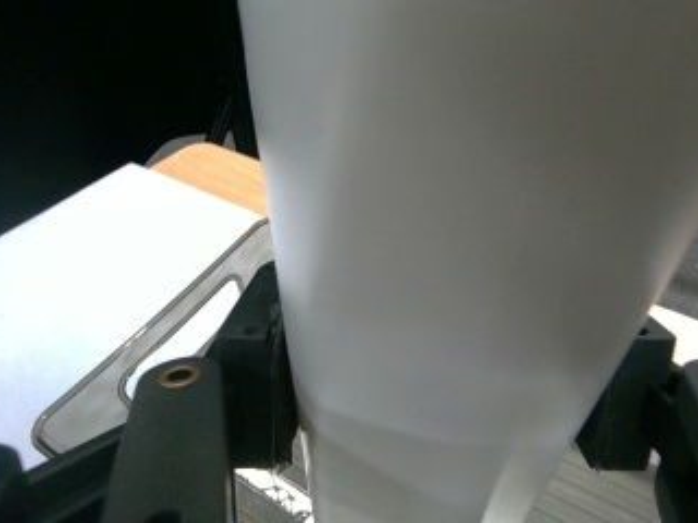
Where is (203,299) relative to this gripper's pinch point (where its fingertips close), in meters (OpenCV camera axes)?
(-0.092, 0.012, 0.143)

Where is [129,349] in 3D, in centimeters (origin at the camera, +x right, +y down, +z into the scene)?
(-10.1, 4.1, 22.5)

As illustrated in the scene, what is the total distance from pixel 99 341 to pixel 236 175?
0.713ft

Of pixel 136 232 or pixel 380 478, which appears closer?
pixel 380 478

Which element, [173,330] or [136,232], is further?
[136,232]

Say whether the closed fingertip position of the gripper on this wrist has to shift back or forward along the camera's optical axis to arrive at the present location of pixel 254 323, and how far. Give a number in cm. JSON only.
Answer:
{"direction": "back", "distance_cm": 3.0}

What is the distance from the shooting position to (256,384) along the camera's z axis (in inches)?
3.10

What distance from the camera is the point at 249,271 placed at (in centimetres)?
27.4

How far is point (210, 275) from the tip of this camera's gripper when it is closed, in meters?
0.168

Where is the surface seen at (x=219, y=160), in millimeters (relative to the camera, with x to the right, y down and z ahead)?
(-134, -106, 503)

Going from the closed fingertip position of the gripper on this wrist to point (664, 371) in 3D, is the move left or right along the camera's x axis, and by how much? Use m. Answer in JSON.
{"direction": "right", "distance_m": 0.035}

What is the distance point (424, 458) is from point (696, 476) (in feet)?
0.126

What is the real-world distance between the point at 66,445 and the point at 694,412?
214mm

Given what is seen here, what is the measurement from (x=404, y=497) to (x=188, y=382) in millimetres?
41

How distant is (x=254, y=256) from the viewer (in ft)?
0.902

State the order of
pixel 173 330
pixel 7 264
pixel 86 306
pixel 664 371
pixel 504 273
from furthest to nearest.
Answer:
pixel 7 264, pixel 86 306, pixel 173 330, pixel 664 371, pixel 504 273

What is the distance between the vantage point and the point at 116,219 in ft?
1.369

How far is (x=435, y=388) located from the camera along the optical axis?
0.203 ft

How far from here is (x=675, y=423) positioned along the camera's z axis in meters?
0.067

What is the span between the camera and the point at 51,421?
19.8cm

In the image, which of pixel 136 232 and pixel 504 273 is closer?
pixel 504 273

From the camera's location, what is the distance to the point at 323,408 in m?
0.076

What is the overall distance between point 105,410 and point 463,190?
228 mm

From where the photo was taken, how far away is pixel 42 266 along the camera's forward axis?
0.379m

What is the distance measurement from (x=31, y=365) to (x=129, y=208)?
16.1cm

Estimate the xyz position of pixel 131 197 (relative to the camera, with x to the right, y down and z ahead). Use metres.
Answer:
(-0.195, -0.058, 0.439)

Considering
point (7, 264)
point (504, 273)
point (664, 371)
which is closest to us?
point (504, 273)
